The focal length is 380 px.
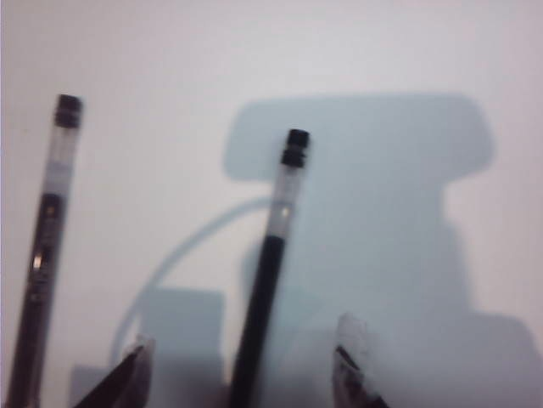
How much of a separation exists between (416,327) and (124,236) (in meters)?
0.106

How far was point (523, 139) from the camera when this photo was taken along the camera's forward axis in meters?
0.116

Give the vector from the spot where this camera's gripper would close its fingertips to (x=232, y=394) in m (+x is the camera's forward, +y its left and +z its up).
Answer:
(0.033, 0.006, -0.027)

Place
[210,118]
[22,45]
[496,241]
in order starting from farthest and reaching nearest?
[22,45] → [210,118] → [496,241]

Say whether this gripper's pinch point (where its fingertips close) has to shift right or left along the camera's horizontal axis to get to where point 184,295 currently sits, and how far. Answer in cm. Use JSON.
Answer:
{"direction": "left", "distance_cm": 2.4}

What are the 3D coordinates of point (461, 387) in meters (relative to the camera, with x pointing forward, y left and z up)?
(0.116, -0.056, -0.055)

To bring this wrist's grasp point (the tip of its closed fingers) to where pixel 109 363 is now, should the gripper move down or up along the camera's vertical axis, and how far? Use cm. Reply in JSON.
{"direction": "down", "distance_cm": 2.2}

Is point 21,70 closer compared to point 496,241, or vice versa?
point 496,241

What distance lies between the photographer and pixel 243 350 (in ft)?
0.424

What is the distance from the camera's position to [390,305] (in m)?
0.122

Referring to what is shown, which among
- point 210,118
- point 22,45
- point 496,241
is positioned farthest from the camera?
point 22,45

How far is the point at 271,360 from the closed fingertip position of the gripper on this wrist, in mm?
38

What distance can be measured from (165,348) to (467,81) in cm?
13.4

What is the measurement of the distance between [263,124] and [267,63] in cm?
2.2

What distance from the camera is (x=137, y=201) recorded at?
0.143m

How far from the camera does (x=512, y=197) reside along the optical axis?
0.116 meters

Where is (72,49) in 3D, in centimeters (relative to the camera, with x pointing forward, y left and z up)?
(15.3, 8.1, 6.0)

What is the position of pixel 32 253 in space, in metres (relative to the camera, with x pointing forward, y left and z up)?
(0.150, 0.094, -0.020)

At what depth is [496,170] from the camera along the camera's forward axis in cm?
11.7

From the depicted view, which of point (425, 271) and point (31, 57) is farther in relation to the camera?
point (31, 57)

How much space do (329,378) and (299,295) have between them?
0.091ft

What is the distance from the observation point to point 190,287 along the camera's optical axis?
13.7 centimetres

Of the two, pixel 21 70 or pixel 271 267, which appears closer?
pixel 271 267

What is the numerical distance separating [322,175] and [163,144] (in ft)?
0.197

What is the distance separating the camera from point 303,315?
0.128 meters

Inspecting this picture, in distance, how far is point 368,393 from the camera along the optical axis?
0.080 metres
